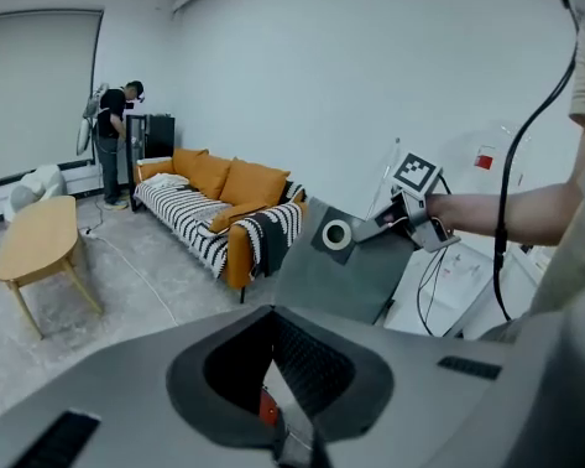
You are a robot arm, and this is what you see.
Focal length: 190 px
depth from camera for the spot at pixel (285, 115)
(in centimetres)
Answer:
The depth is 124.6 centimetres.
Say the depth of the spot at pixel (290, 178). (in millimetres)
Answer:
Around 1402 millimetres.
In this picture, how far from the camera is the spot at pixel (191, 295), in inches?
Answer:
Somewhere near 41.8 inches.
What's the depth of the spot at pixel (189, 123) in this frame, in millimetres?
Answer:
The camera is 1850 millimetres from the spot at pixel (189, 123).
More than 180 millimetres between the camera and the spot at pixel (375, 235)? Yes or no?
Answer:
yes
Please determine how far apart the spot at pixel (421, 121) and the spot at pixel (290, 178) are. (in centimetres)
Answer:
Roughly 94.7 centimetres.
